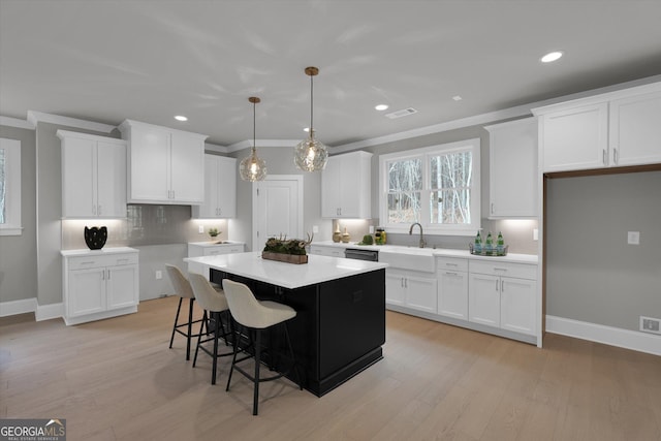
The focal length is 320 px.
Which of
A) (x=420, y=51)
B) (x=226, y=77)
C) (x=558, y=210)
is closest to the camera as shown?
(x=420, y=51)

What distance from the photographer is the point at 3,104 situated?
3.84 m

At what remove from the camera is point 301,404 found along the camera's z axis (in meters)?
2.39

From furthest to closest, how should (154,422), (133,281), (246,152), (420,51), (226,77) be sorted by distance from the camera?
(246,152)
(133,281)
(226,77)
(420,51)
(154,422)

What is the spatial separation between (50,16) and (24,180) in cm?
343

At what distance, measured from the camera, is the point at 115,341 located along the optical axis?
11.7 ft

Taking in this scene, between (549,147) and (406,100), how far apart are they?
1.57m

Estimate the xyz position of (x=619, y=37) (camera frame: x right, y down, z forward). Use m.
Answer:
(2.21, -1.40, 2.46)

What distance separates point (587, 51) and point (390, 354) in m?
3.18

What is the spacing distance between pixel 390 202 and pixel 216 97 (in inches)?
121

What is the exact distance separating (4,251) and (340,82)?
16.5 feet

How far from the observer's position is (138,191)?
4625mm

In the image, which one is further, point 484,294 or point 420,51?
point 484,294

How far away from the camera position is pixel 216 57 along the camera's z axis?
2746mm

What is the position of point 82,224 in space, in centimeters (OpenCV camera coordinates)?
(-355, 6, 460)

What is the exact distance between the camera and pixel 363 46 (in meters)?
2.57

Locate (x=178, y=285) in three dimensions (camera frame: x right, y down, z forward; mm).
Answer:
(-1484, 634, 3137)

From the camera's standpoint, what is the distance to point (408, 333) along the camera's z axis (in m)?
3.81

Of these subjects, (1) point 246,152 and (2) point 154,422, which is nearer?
(2) point 154,422

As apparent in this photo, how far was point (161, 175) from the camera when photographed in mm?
4836

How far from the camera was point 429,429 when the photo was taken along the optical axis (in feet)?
6.95

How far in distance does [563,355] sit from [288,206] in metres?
4.28
